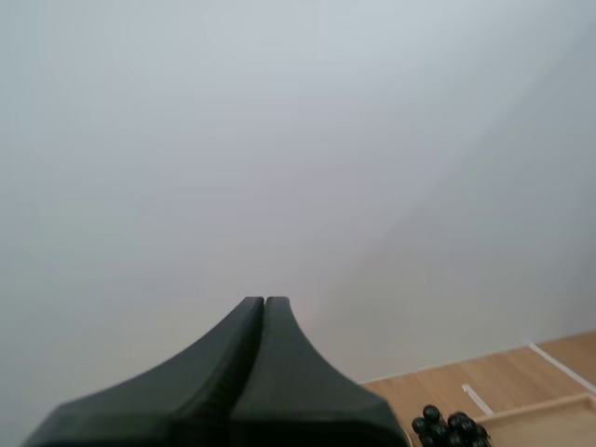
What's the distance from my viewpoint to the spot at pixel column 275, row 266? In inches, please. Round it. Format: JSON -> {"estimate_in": 22}
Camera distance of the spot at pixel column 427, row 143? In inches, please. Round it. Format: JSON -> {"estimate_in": 22}
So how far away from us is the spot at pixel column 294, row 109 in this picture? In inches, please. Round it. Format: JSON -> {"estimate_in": 20}
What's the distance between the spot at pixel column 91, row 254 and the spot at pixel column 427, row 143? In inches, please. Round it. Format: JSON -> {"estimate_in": 21}
